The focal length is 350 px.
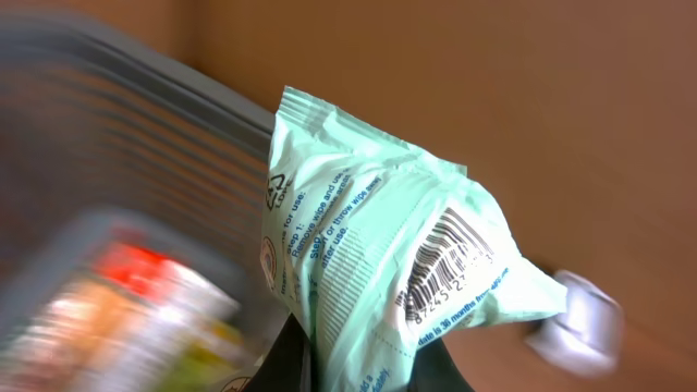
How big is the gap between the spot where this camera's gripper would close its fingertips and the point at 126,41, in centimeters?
29.7

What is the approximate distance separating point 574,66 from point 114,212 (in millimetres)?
572

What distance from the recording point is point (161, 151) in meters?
0.34

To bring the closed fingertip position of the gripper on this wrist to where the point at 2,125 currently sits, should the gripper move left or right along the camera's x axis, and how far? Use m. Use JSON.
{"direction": "left", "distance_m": 0.259}

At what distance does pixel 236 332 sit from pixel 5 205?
240 millimetres

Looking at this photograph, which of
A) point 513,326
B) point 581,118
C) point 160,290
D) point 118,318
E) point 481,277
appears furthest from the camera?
point 513,326

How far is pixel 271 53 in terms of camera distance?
58.1cm

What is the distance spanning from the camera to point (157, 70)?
0.27 meters

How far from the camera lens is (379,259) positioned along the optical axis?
71 millimetres

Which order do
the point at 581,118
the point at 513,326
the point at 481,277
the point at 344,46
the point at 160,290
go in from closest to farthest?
1. the point at 481,277
2. the point at 160,290
3. the point at 581,118
4. the point at 344,46
5. the point at 513,326

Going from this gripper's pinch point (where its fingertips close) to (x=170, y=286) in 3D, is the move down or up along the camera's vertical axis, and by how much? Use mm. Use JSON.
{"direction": "down", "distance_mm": 70}

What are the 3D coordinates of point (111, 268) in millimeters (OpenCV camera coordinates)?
(-262, 78, 384)

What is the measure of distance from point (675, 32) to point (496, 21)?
17.4 centimetres

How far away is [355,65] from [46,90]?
14.73 inches

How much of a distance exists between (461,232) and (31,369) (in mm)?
427

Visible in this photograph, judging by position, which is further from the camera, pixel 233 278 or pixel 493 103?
pixel 493 103

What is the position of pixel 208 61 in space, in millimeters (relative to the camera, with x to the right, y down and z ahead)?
(-262, -250, 650)

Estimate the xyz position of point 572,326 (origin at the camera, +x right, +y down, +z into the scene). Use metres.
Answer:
(0.348, 0.203, 0.550)

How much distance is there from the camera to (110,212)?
1.355 ft

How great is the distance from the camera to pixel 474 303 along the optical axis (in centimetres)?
7.5

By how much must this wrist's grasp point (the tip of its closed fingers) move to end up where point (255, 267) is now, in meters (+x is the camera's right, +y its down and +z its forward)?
(-0.118, 0.055, 0.349)

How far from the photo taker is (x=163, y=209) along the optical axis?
1.391ft

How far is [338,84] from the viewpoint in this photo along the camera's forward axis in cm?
56.8

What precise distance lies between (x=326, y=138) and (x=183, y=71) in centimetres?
24.5

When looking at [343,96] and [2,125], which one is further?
[343,96]

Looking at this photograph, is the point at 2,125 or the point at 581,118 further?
the point at 581,118

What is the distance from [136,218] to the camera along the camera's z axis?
439 mm
